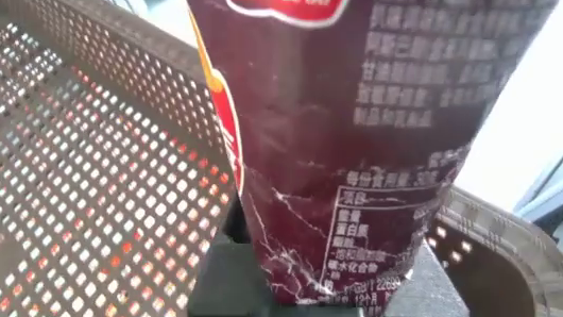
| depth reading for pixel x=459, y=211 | 5.6in |
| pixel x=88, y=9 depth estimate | 9.3in |
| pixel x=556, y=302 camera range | 4.8in |
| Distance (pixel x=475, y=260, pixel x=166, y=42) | 7.9in |
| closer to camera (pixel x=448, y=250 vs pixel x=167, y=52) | pixel x=448, y=250 |
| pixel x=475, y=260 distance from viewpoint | 5.6in |
